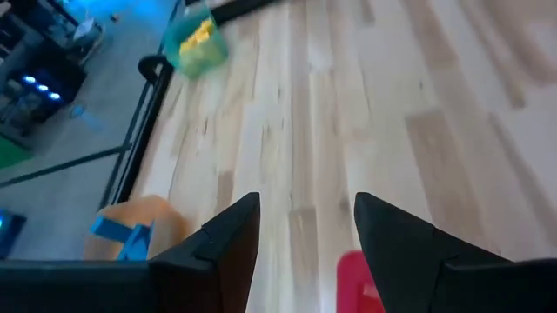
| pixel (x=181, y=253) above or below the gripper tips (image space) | below |
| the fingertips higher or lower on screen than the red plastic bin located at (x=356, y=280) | higher |
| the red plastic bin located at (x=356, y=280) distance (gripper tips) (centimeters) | 19.4 |
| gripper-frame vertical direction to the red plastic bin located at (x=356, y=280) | down |
